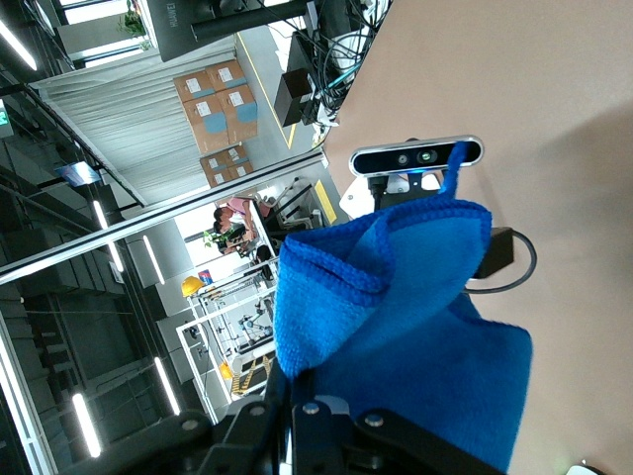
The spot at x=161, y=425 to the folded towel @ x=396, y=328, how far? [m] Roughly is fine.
roughly 0.09 m
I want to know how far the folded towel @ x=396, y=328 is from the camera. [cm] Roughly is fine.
roughly 16 cm
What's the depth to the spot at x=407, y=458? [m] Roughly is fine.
roughly 0.09 m
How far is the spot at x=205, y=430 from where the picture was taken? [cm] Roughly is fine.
roughly 11 cm
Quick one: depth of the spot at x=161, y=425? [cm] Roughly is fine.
roughly 11 cm
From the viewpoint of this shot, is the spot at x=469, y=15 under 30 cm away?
no
